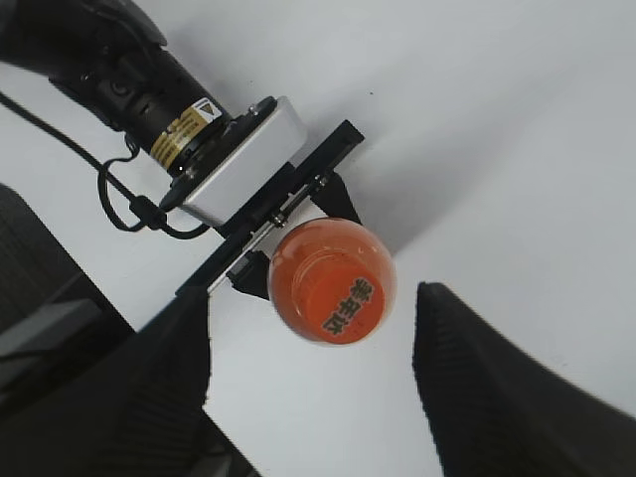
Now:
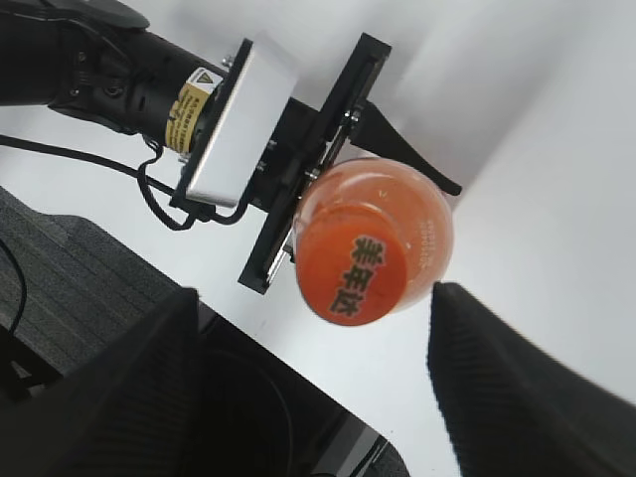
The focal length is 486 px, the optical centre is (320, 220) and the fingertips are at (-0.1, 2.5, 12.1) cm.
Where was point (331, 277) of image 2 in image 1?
[331, 302]
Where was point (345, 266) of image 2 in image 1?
[344, 296]
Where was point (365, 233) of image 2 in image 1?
[363, 276]
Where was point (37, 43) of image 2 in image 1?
[75, 26]
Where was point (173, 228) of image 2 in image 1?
[120, 227]
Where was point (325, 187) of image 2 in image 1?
[308, 234]
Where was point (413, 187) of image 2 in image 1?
[379, 251]
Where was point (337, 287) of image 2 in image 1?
[333, 311]
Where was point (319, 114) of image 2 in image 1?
[294, 172]
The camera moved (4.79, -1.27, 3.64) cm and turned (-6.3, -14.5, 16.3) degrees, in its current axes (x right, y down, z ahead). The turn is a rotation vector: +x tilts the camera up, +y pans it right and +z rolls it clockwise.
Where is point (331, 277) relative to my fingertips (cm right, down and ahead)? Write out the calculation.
Same point in image 1: (331, 302)
Lens distortion: small
With the camera's turn undone = (331, 302) rotated by (6.3, 14.5, -16.3) degrees = (471, 226)
Disparity in x = 471 - 331 = 140 px
Pixels from centre = 471 - 320 = 151 px
Depth = (focal length * move right - pixels from centre * move ahead) / disparity = (486 * 4.79 - 151 * 3.64) / 140 = (2327.94 - 549.64) / 140 = 1778.3 / 140 = 12.7 cm
Right of the camera = (x - centre x) * depth / focal length = (331 - 320) * 12.7 / 486 = 0.3 cm
Down from the camera = (y - centre y) * depth / focal length = (277 - 220) * 12.7 / 486 = 1.5 cm
From the fingertips = (right, down, depth) - fingertips = (0.3, 1.5, 12.7) - (-0.1, 2.5, 12.1) = (0.4, -1.0, 0.6) cm
Would the fingertips close on that exact spot? maybe
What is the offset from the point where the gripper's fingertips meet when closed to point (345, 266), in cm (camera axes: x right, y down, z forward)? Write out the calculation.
Same point in image 1: (344, 296)
Lens distortion: small
With the camera's turn undone = (344, 296) rotated by (6.3, 14.5, -16.3) degrees = (483, 217)
Disparity in x = 483 - 345 = 138 px
Pixels from centre = 483 - 320 = 163 px
Depth = (focal length * move right - pixels from centre * move ahead) / disparity = (486 * 4.79 - 163 * 3.64) / 138 = (2327.94 - 593.32) / 138 = 1734.62 / 138 = 12.6 cm
Right of the camera = (x - centre x) * depth / focal length = (345 - 320) * 12.6 / 486 = 0.6 cm
Down from the camera = (y - centre y) * depth / focal length = (266 - 220) * 12.6 / 486 = 1.2 cm
From the fingertips = (right, down, depth) - fingertips = (0.6, 1.2, 12.6) - (-0.1, 2.5, 12.1) = (0.7, -1.3, 0.5) cm
Would the fingertips close on that exact spot? maybe
